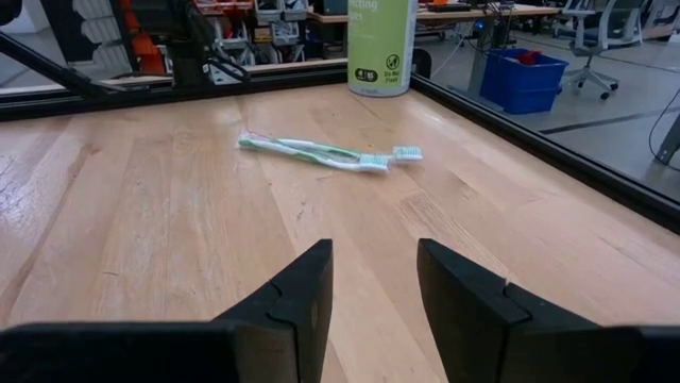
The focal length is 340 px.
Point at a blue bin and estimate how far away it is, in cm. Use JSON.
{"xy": [521, 85], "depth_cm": 248.3}
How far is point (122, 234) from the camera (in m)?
0.28
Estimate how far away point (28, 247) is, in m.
0.27
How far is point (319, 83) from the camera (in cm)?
62.2
